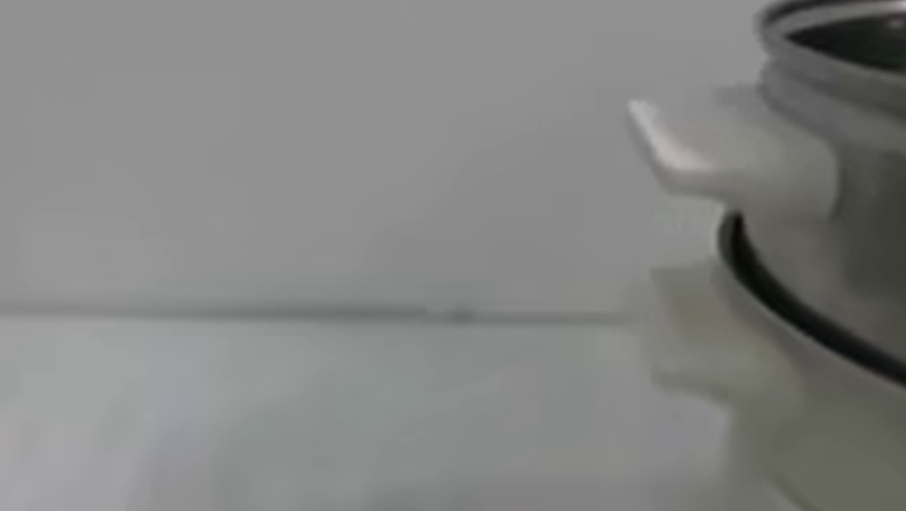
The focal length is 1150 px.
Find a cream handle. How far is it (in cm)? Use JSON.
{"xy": [729, 152], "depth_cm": 31.3}
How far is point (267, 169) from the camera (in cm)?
66.6
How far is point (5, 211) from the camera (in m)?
0.685
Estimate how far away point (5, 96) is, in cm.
65.9
